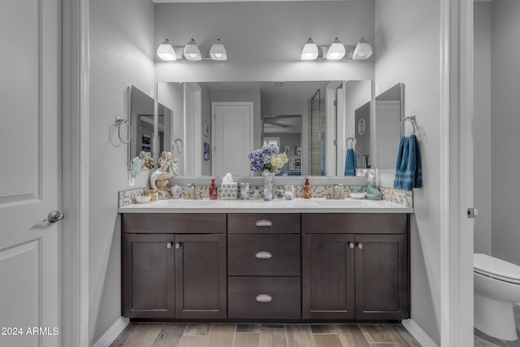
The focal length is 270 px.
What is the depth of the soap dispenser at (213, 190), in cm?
245.5
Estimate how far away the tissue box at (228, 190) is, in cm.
243.9
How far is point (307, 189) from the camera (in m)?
2.473
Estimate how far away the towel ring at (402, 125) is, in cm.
191.4
